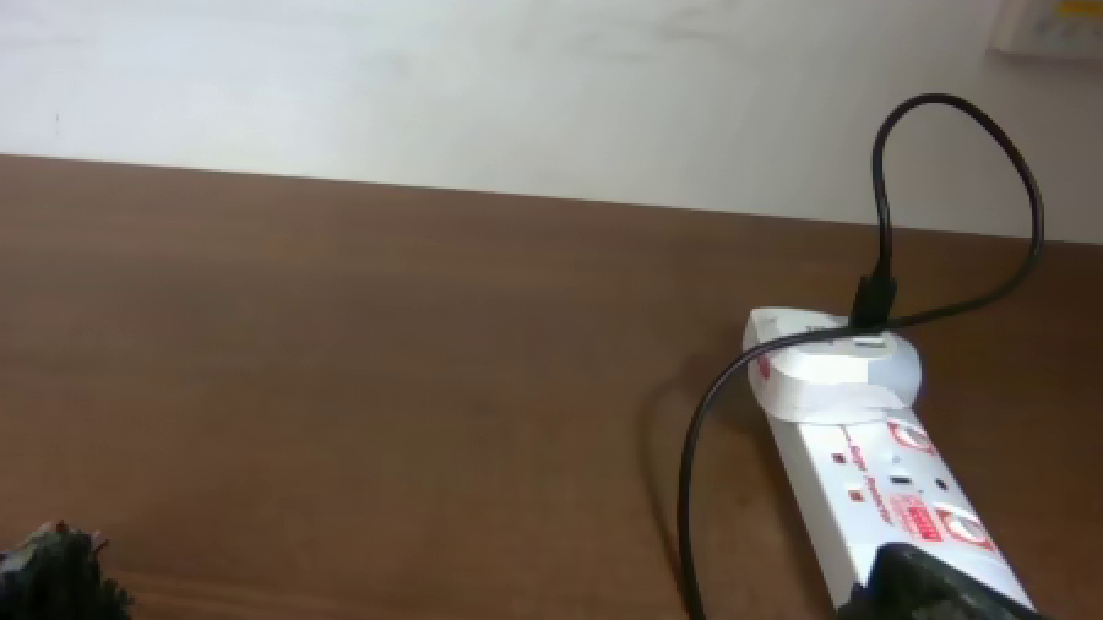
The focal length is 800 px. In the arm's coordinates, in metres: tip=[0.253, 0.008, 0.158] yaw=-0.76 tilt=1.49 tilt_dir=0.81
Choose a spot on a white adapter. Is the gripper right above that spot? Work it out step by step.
White adapter: pixel (849, 359)
Going straight down, the gripper lands: below the image
Gap right in the image ~ 0.169 m
Gap up in the image ~ 0.232 m
Image right, in the arm's axes = (cos(yaw), sin(yaw)) = (cos(-0.76), sin(-0.76)) = (0.725, -0.689)
Image up, in the arm's axes = (-sin(yaw), cos(yaw)) = (0.689, 0.725)
Move = gap right * image right + gap up * image up = 0.169 * (0.725, -0.689) + 0.232 * (0.689, 0.725) = (0.282, 0.052) m
Target = tip + move = (0.253, 0.008) + (0.282, 0.052) = (0.535, 0.060) m
Distance to move = sqrt(0.282**2 + 0.052**2) = 0.287 m
Lined up (within 0.02 m)? 0.287 >= 0.02, so no
